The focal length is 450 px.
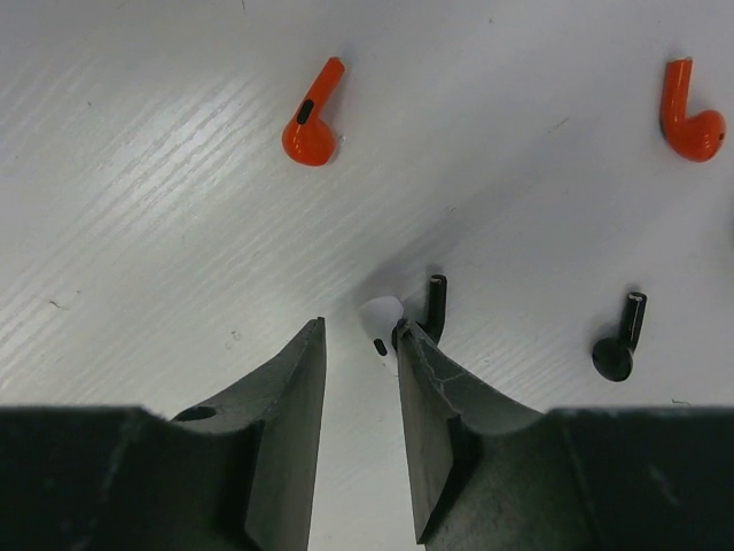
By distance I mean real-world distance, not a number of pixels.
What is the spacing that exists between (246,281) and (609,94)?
0.445ft

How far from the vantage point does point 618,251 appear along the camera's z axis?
157 millimetres

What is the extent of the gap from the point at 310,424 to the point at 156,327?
0.096 meters

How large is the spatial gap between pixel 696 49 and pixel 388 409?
6.25 inches

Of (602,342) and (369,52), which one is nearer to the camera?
(369,52)

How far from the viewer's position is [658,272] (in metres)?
0.159

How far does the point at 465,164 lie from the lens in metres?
0.147

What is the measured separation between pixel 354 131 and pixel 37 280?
0.127 meters

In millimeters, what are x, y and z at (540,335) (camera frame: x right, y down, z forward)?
(65, 22, 167)

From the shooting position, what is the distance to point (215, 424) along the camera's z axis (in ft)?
0.221

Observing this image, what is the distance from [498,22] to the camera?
13.4cm

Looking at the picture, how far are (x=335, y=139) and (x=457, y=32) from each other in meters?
0.049

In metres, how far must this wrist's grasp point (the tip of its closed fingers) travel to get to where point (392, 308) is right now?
0.016

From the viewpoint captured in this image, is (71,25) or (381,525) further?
(381,525)

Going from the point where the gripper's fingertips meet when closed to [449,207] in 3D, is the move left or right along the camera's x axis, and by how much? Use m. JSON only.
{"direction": "right", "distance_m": 0.030}

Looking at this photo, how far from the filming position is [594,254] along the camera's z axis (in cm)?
15.7

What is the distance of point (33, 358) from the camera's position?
0.561 feet

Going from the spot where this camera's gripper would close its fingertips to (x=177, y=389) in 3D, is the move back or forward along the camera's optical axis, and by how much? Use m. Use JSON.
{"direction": "forward", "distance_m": 0.025}

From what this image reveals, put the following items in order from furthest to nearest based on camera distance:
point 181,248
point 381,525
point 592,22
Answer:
point 381,525, point 181,248, point 592,22

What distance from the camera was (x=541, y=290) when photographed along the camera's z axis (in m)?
0.161

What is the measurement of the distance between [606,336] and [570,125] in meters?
0.079

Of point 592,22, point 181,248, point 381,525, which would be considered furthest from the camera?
point 381,525

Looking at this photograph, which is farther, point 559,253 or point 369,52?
point 559,253

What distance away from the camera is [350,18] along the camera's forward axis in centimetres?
13.4

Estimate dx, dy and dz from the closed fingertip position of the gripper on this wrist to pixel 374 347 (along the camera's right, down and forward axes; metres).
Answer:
(0.005, 0.010, 0.019)

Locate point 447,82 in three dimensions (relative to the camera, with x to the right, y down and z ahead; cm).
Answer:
(2.5, -6.1, 13.9)

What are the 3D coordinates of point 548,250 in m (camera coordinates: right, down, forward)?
(0.064, -0.009, 0.157)
